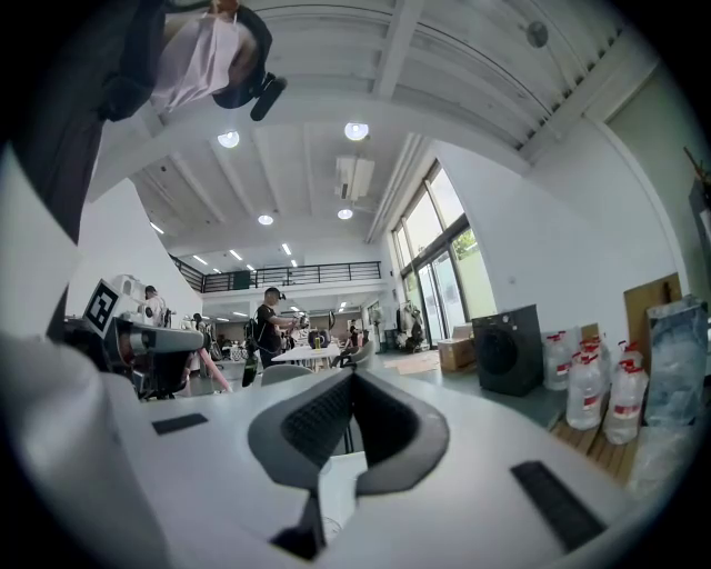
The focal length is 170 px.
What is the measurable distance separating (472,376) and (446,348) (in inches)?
26.40

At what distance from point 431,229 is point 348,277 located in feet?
10.329

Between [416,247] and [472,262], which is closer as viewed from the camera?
[472,262]

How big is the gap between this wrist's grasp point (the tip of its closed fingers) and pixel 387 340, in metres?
5.525

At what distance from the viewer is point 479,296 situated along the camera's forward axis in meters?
2.711

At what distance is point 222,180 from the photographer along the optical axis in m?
3.554

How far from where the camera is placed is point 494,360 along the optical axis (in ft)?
4.513

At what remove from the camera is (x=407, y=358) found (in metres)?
3.796

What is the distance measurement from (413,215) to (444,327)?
10.836 ft

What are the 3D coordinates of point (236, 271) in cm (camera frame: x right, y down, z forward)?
(-448.7, -44.6, 542.7)

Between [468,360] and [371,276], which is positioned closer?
[468,360]

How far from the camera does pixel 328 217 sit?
590.5 cm

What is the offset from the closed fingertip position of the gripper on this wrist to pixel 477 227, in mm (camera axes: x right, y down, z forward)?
(1946, -966, 2188)

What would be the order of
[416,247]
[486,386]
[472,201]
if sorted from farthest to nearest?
[416,247]
[472,201]
[486,386]

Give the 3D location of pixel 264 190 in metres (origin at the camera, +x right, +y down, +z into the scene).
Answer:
(-2.790, -2.826, 4.326)

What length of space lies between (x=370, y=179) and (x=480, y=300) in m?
4.154

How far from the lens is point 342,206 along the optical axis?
5.437 meters

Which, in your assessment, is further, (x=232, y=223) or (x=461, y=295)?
(x=232, y=223)

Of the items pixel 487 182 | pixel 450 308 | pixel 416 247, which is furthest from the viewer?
pixel 416 247

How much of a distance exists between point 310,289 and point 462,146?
5330 mm

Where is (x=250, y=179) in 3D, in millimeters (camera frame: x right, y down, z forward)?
(-3017, -2957, 3829)

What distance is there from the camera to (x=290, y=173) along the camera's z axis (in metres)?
4.001

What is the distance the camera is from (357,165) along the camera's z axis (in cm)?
380.7

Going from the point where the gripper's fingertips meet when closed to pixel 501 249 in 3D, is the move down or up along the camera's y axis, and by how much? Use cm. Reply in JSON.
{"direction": "up", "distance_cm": 53.9}

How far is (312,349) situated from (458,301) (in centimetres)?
310.0

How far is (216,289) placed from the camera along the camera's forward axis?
16.671 feet

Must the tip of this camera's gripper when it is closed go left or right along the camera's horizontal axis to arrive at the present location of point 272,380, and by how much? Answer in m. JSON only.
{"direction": "left", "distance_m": 0.401}
